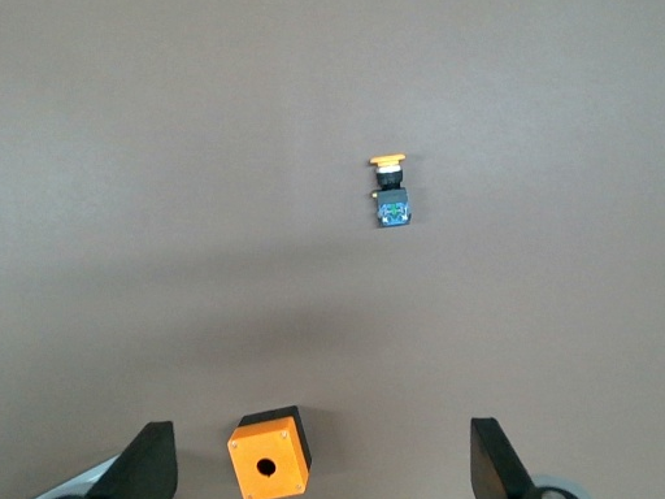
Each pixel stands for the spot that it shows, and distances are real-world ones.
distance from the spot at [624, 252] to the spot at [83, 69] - 662 mm
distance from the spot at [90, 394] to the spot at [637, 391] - 673 mm
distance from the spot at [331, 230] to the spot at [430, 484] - 339 mm
